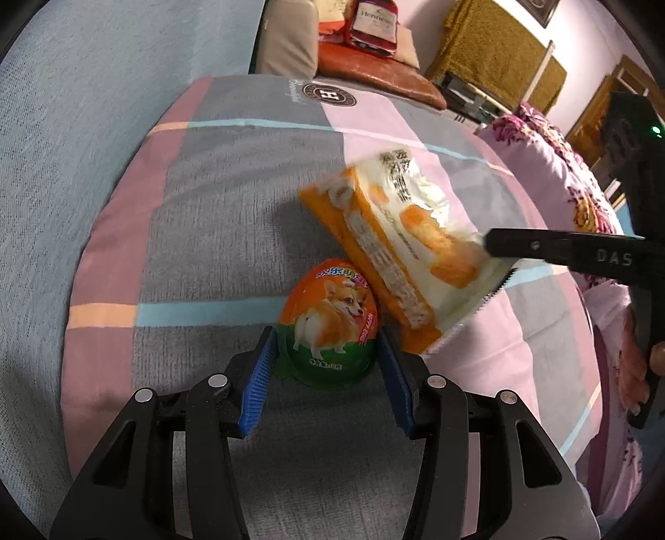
Question: Could you estimate how far point x=338, y=340 is from the camera?
Answer: About 10.4 centimeters from the camera.

Question: Between point x=265, y=144 and point x=349, y=201, how far is it?
Answer: Approximately 11.9 centimeters.

Question: Which sits further from the lens, point x=214, y=96 or point x=349, y=201?
Answer: Point x=214, y=96, by depth.

Question: What's the distance from my viewpoint to point x=410, y=77?
Answer: I'd estimate 88.5 centimeters.

Question: is point x=263, y=209 closer than 8 centimeters to the camera
True or false?
Answer: false

Question: Could you estimate how far point x=265, y=144 is from the camera?
Answer: 20.8 centimeters.

